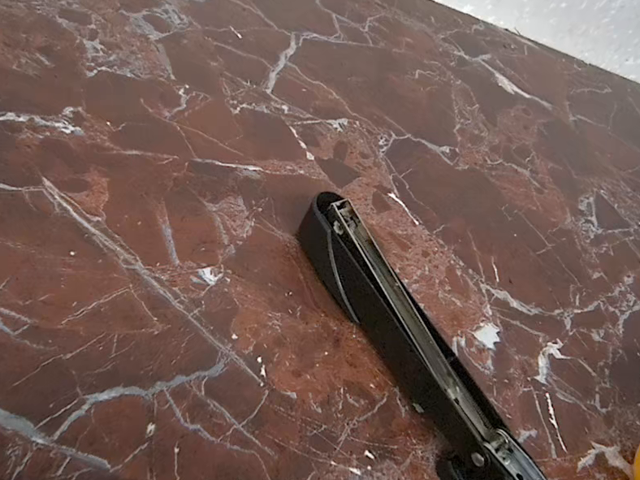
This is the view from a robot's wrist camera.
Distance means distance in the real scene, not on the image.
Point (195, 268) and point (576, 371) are 24.6 cm apart.
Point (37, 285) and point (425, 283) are 21.8 cm apart.
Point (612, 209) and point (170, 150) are 38.9 cm apart.
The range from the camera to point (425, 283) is 34.0 cm.
